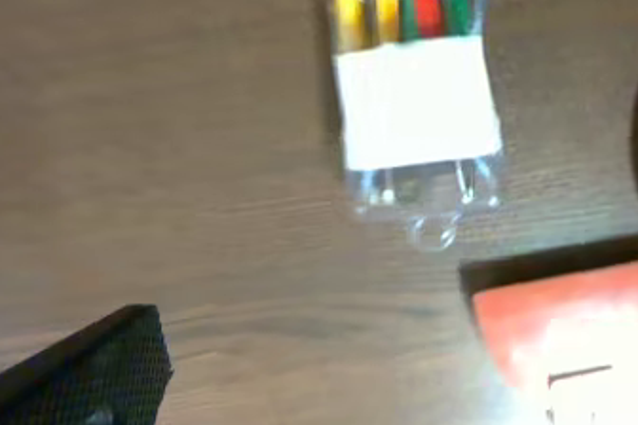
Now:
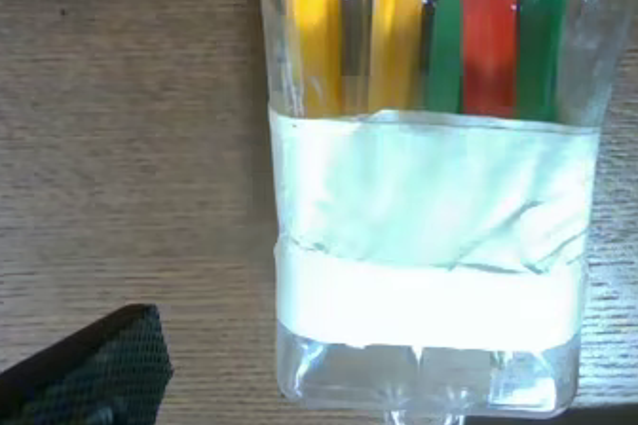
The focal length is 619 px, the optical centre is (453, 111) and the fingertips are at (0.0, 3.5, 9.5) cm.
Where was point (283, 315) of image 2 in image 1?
[349, 163]
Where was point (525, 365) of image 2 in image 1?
[473, 169]
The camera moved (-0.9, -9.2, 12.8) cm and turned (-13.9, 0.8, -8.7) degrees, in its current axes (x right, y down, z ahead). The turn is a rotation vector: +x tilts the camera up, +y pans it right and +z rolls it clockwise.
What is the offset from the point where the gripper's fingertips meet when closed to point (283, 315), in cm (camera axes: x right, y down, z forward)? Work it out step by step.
In image 1: (349, 163)
Lens distortion: small
With the camera's turn undone = (349, 163) rotated by (13.9, -0.8, 8.7) degrees = (344, -5)
Parallax in y = -5 - 315 = -320 px
Pixels from centre = -5 - 111 = -116 px
Depth = (focal length * move down - pixels from centre * move ahead) / parallax = (619 * (-9.2) - (-116) * 12.8) / (-320) = (-5694.8 - (-1484.8)) / (-320) = -4210 / (-320) = 13.2 cm
Right of the camera = (x - centre x) * depth / focal length = (283 - 453) * 13.2 / 619 = -3.6 cm
Down from the camera = (y - centre y) * depth / focal length = (315 - 111) * 13.2 / 619 = 4.4 cm
Offset = (right, down, depth) - fingertips = (-3.6, 4.4, 13.2) - (0.0, 3.5, 9.5) = (-3.6, 0.9, 3.7) cm
Between the fingers? no
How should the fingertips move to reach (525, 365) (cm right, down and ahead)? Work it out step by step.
In image 1: (473, 169)
Lens distortion: small
With the camera's turn undone = (473, 169) rotated by (13.9, -0.8, 8.7) degrees = (467, 20)
Parallax in y = 20 - 365 = -345 px
Pixels from centre = 20 - 111 = -91 px
Depth = (focal length * move down - pixels from centre * move ahead) / parallax = (619 * (-9.2) - (-91) * 12.8) / (-345) = (-5694.8 - (-1164.8)) / (-345) = -4530 / (-345) = 13.1 cm
Right of the camera = (x - centre x) * depth / focal length = (525 - 453) * 13.1 / 619 = 1.5 cm
Down from the camera = (y - centre y) * depth / focal length = (365 - 111) * 13.1 / 619 = 5.4 cm
Offset = (right, down, depth) - fingertips = (1.5, 5.4, 13.1) - (0.0, 3.5, 9.5) = (1.5, 1.9, 3.6) cm
Between the fingers? no
